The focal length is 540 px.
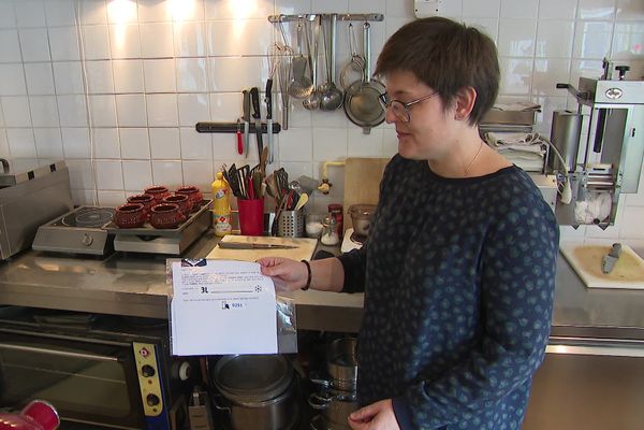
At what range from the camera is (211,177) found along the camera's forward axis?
6.56ft

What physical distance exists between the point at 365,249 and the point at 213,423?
2.89ft

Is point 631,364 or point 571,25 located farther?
point 571,25

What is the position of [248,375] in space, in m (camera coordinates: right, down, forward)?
(-0.24, 0.52, 1.77)

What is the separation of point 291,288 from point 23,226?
110 centimetres

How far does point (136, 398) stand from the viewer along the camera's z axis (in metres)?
1.58

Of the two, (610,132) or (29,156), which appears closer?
(610,132)

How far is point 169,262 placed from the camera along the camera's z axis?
116 cm

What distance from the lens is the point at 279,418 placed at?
5.57 ft

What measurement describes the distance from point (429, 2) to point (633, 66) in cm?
66

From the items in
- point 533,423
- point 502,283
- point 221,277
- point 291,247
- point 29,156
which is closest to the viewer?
point 502,283

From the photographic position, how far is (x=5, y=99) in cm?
202

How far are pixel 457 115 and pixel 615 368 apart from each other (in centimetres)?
90

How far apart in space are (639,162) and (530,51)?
469 millimetres

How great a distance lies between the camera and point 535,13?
5.50 ft

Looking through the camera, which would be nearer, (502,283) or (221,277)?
(502,283)

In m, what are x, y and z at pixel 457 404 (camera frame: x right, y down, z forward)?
(0.21, 0.30, 0.86)

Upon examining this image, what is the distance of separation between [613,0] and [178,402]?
1782 millimetres

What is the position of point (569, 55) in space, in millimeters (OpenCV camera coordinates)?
(774, -499, 1698)

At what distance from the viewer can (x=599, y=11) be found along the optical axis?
1652mm

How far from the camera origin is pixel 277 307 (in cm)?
120

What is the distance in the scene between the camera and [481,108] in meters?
0.85

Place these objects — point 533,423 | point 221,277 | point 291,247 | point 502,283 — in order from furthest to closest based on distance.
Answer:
point 291,247 > point 533,423 > point 221,277 > point 502,283
